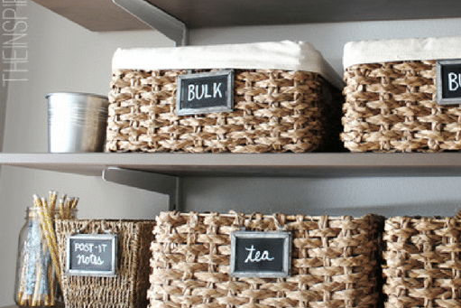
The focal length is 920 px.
(1) Range to the glass jar with straw?
Solution: About 1.59 m
(2) the depth at the surface at (294,232)?
Solution: About 1.40 m
(3) How far does the camera sit from the surface at (10,137)?
Solution: About 1.85 m
(4) Tell me the distance from the viewpoint to the white fabric liner at (460,49).
Solution: About 1.39 m
(5) At what distance from the camera does the surface at (218,74) appear?
Solution: About 1.45 m
(6) Estimate the camera's range to the surface at (204,220).
Solution: About 1.44 m
(7) If I drew a straight line from the surface at (294,232) to the white fabric liner at (460,49), how long would it be?
Solution: About 0.38 m
(8) What's the 3D distance the glass jar with straw at (41,254) to the surface at (204,220)?
Solution: About 0.35 m
